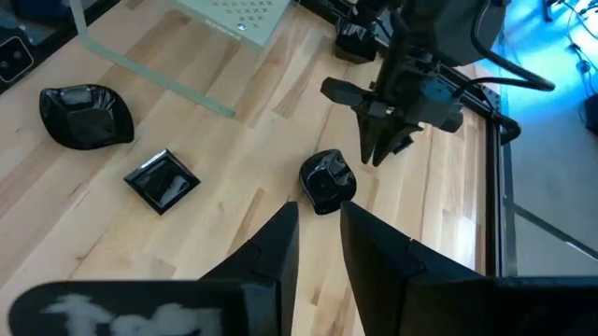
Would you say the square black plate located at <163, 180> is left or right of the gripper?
left

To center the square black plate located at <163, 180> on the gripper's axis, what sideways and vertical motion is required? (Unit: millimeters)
left: 173, then down: 89

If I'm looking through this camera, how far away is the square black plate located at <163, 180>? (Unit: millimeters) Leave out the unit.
365

